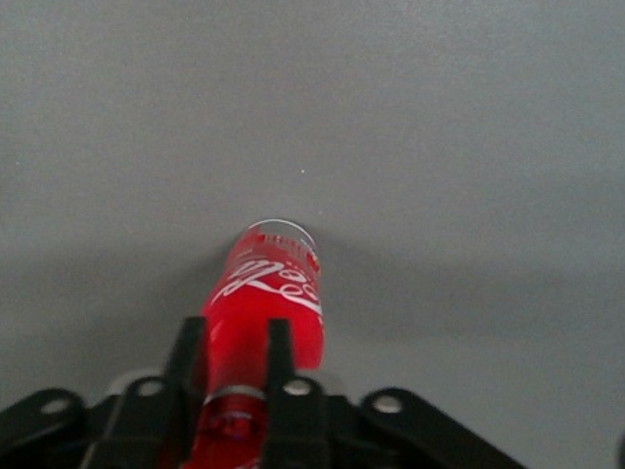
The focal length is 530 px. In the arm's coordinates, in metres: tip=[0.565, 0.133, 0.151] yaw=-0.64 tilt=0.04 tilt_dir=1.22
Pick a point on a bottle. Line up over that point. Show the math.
Bottle: pixel (269, 281)
Where the gripper would land: (228, 348)
Offset right in the picture ≈ 0.013 m
Offset up in the picture ≈ 0.008 m
Picture right, in the arm's axes = (cos(yaw), sin(yaw)) = (cos(-0.64), sin(-0.64)) = (0.802, -0.597)
Picture up, in the arm's axes = (-sin(yaw), cos(yaw)) = (0.597, 0.802)
Move = offset right × picture right + offset up × picture up = 0.013 × (0.802, -0.597) + 0.008 × (0.597, 0.802) = (0.015, -0.001) m
New position = tip + move = (0.565, 0.133) + (0.015, -0.001) = (0.580, 0.132) m
Distance to move = √(0.015² + (-0.001)²) = 0.015 m
Lined up before moving (within 0.02 m)? 0.015 < 0.02, so yes
